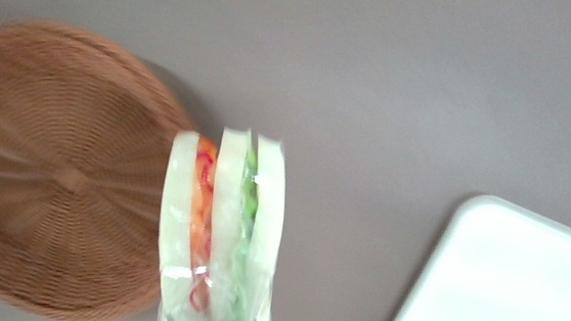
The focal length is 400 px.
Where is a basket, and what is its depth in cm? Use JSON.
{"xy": [52, 171], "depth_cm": 42.1}
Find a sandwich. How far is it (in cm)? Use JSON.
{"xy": [221, 263], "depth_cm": 12.9}
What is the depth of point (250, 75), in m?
0.400
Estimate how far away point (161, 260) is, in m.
0.132
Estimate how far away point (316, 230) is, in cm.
44.2
